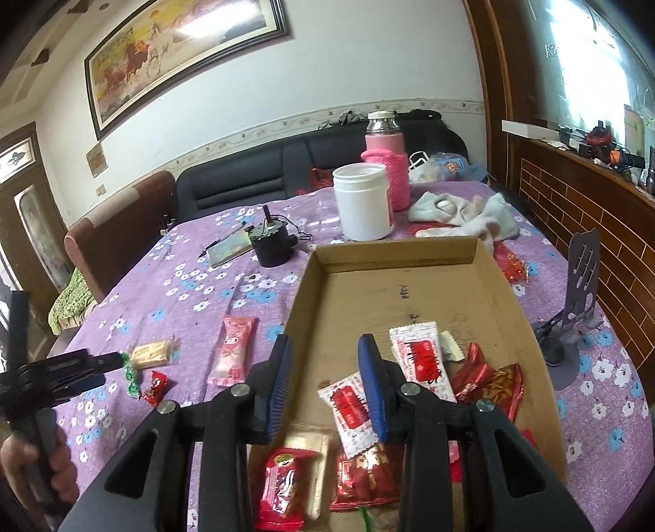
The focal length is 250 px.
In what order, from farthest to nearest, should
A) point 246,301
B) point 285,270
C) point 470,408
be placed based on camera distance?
point 285,270 > point 246,301 > point 470,408

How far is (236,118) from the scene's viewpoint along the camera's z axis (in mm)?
1373

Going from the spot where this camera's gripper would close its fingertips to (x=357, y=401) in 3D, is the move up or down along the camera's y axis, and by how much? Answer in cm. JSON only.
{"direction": "down", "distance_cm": 5.3}

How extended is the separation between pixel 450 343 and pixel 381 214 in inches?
8.80

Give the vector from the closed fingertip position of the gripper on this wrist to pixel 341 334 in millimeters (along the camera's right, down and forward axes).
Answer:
(15, 22, 113)

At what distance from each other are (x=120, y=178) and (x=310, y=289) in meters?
2.45

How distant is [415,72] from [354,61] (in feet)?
1.25

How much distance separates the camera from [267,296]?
319 millimetres

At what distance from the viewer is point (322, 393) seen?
188 millimetres

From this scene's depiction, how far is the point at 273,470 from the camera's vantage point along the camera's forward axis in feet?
0.41

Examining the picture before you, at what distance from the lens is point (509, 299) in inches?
7.37

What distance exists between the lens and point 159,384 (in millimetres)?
217

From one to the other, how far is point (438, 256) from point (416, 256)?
0.03 meters

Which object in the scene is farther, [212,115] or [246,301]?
[212,115]

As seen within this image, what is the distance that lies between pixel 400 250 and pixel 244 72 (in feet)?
5.50

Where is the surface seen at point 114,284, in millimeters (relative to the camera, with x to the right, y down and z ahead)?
(-1216, 51, 1071)

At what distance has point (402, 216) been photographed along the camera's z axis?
0.43 metres

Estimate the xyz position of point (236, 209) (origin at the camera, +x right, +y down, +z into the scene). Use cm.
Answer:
(-23.5, -17.5, 62.4)

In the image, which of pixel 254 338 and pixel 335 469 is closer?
pixel 335 469

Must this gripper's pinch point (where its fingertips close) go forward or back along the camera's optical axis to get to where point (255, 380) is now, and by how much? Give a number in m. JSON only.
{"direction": "back", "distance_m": 0.044}

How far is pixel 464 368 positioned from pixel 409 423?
12.2cm

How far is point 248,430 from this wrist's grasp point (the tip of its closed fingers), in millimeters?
70

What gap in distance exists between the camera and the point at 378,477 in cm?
11.6

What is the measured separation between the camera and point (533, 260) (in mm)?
238

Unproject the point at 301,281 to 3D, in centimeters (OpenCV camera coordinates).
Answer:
(-2.5, 0.6, 26.2)

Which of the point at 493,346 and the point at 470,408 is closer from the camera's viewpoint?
the point at 470,408

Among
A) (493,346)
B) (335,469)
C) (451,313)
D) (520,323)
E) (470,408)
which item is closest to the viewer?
(470,408)
